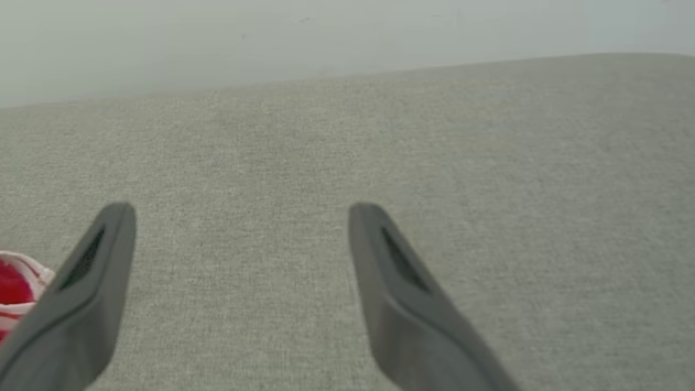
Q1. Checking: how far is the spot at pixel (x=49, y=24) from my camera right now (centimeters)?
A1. 56.3

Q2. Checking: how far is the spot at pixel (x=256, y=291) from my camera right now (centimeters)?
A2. 25.7

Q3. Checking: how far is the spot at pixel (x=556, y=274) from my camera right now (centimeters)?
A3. 27.2

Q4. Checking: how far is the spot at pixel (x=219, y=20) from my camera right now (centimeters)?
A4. 58.4

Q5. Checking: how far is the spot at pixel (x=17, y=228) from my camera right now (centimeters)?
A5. 28.8

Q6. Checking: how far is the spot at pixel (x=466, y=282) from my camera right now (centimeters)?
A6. 26.6

